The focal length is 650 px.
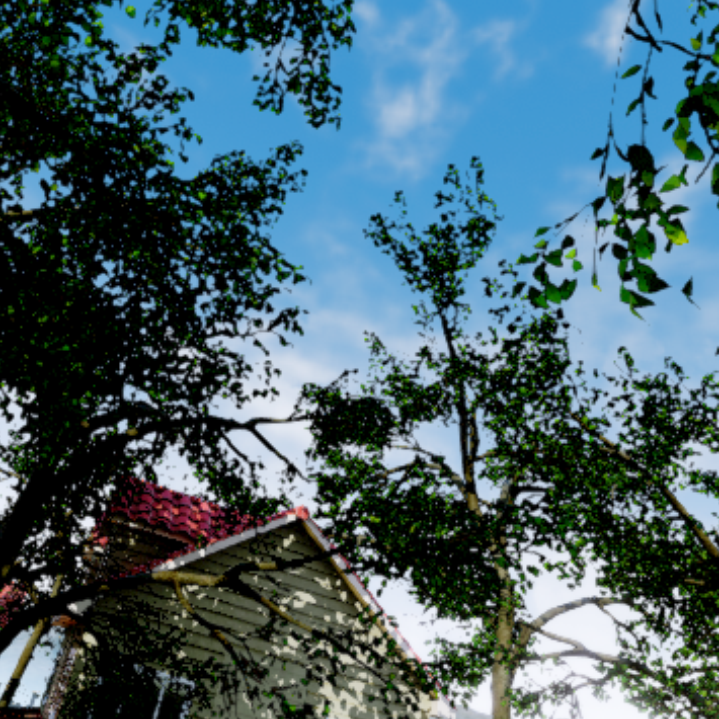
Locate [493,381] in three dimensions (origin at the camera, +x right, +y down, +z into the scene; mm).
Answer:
(4451, 700, 24157)

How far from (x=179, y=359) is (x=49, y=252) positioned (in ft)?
7.90

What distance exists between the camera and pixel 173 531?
14.7 m

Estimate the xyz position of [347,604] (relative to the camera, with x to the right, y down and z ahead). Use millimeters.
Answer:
(-452, 5718, 15802)

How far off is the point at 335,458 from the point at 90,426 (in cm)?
4490

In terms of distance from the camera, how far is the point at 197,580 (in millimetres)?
8790

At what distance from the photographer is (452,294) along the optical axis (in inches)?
1357

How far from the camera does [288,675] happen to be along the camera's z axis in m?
14.6

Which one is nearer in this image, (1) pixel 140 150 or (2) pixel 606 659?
(1) pixel 140 150

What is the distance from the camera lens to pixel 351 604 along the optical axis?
15.9 meters

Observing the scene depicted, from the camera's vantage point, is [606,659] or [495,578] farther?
[606,659]

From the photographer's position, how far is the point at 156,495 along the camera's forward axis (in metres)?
15.8

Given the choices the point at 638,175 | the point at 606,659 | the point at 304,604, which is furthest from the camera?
the point at 606,659

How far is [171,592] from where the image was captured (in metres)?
14.0

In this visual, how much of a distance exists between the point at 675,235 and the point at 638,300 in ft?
7.72

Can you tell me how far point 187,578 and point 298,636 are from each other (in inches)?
69.1

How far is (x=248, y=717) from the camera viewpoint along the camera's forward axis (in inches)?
546

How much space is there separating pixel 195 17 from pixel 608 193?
13.3 m

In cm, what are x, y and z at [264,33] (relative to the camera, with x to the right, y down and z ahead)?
(-336, -1122, 2133)

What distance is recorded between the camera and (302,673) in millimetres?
14750

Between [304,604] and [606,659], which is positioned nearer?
[304,604]

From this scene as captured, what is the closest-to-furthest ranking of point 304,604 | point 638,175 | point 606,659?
point 638,175, point 304,604, point 606,659

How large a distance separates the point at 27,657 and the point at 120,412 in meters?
26.7
